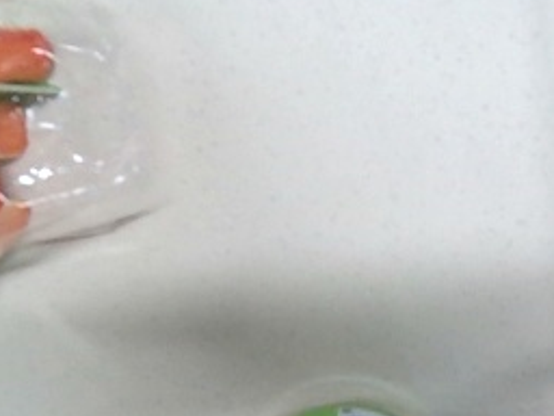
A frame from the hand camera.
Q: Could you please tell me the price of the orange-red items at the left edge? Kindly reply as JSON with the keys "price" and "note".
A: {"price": null, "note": "Sorry, the price can't be told from this photo."}
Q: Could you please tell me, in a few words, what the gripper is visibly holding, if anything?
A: Nothing that can be seen here.
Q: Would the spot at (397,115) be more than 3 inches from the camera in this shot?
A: Yes.
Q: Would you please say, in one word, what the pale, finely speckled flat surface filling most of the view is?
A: Countertop
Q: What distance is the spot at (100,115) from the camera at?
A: Looks like 7.8 inches.
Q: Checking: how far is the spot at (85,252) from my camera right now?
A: About 8.0 inches.
